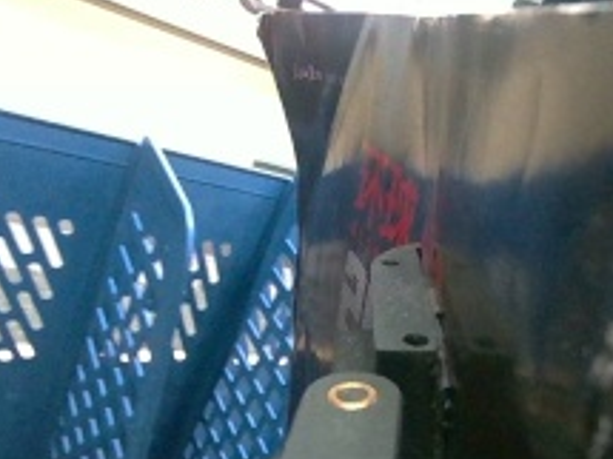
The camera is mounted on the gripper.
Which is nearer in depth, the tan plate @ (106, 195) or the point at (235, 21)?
No tan plate visible
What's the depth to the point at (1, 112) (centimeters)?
25.8 cm
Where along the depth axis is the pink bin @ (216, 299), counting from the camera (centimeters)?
Not in frame
